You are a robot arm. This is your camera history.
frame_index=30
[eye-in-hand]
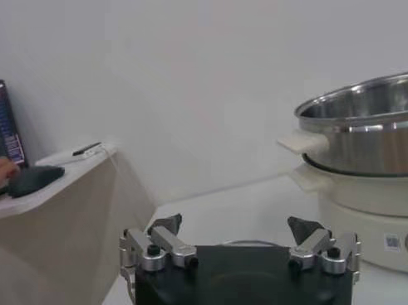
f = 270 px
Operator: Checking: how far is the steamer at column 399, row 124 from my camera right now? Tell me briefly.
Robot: It's about 273 millimetres away.
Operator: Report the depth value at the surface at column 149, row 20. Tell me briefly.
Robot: I'd estimate 695 millimetres.
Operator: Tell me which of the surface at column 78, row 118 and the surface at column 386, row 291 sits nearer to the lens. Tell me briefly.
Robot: The surface at column 386, row 291 is closest.
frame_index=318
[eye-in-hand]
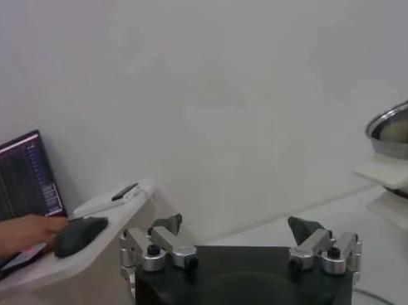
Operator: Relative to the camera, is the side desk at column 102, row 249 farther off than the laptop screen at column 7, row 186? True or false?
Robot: False
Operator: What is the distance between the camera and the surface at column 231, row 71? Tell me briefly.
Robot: Maybe 654 millimetres.
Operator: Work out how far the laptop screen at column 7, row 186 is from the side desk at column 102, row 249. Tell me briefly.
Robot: About 461 millimetres.
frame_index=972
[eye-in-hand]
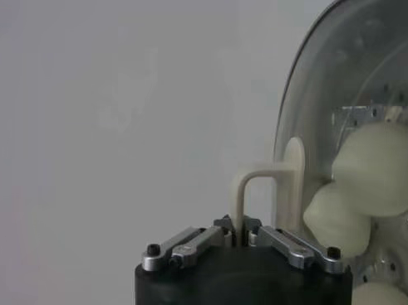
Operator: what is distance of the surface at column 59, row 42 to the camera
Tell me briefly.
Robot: 454 millimetres, roughly.
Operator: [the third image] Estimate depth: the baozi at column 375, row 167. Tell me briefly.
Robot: Around 191 millimetres.
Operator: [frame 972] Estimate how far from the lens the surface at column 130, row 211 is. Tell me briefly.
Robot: Roughly 507 millimetres.
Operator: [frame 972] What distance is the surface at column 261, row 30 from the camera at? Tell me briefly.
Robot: Roughly 459 millimetres from the viewpoint.
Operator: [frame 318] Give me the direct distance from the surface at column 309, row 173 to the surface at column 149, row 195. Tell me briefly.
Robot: Looks like 414 millimetres.
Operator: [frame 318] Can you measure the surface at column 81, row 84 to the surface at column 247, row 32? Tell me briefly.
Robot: It's about 438 millimetres.
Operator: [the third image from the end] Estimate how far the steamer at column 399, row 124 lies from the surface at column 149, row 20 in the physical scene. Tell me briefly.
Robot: My estimate is 622 millimetres.
